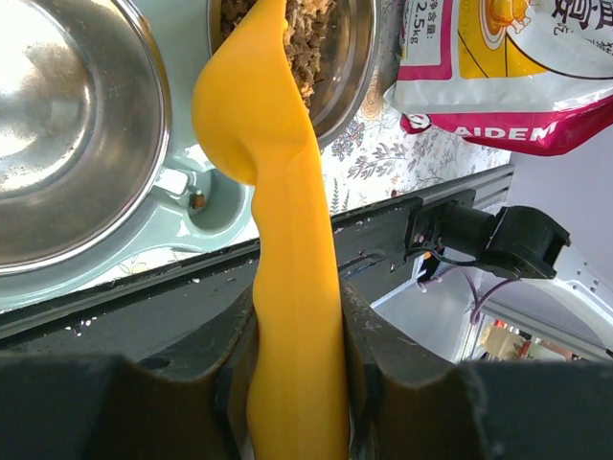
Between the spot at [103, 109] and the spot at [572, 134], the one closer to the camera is the spot at [103, 109].
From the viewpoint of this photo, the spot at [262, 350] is 103 millimetres away.
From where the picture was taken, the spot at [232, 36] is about 155 millimetres away.
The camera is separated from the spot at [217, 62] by 149 millimetres.
